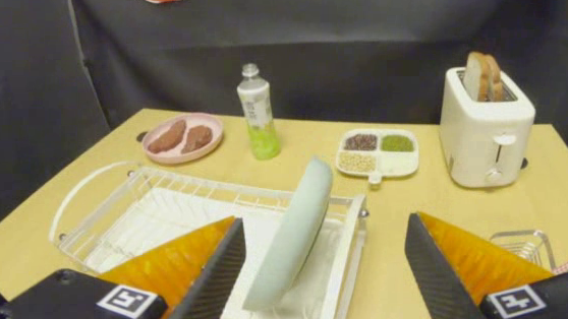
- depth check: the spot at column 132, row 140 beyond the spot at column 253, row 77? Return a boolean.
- True
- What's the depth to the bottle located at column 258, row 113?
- 624 mm.
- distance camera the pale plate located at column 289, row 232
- 276 mm.
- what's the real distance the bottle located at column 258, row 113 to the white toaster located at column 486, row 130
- 409 mm.
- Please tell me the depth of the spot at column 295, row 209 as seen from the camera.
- 291 mm.
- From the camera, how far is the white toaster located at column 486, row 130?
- 433 mm.
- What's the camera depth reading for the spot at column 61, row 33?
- 803 mm.
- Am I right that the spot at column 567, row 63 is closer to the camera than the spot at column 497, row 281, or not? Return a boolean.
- False
